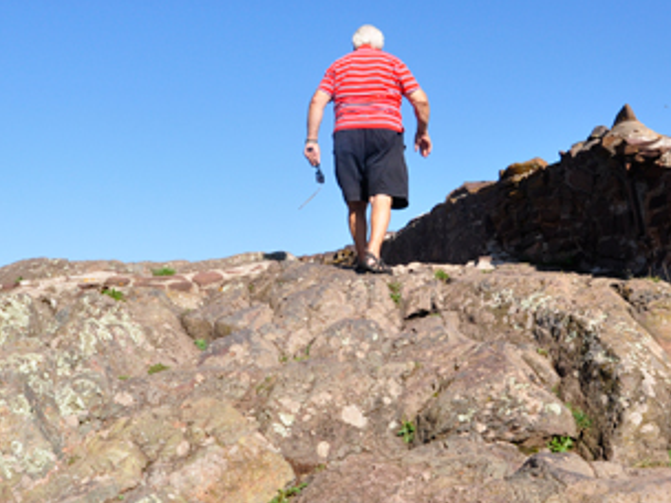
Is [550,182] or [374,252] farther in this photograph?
[550,182]

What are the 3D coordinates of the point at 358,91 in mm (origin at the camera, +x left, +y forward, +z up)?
(-238, 8103, 1670)

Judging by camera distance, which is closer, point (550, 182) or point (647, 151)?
point (647, 151)

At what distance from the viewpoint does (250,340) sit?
664 centimetres

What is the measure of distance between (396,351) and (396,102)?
3.01m

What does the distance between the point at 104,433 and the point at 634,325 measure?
4241mm

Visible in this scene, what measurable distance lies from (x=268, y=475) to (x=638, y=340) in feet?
10.2

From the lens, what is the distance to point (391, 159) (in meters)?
8.08

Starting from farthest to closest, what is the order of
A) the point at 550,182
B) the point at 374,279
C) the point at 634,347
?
the point at 550,182 → the point at 374,279 → the point at 634,347

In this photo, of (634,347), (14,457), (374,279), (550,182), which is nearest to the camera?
(14,457)

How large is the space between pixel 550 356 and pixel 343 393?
1799 millimetres

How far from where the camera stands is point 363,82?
26.6 ft

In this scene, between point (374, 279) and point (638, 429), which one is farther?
point (374, 279)

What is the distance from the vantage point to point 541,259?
32.7 ft

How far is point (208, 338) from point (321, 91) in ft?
9.52

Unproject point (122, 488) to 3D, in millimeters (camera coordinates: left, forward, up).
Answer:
(1323, 4785, -1471)

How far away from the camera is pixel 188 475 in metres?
4.89

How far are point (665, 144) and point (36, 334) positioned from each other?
21.2 ft

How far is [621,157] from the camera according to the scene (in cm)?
843

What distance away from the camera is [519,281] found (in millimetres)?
7270

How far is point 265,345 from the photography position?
6637 mm

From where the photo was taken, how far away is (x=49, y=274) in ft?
31.8

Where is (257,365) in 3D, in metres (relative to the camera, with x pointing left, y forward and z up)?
(0.65, 6.37, -0.93)
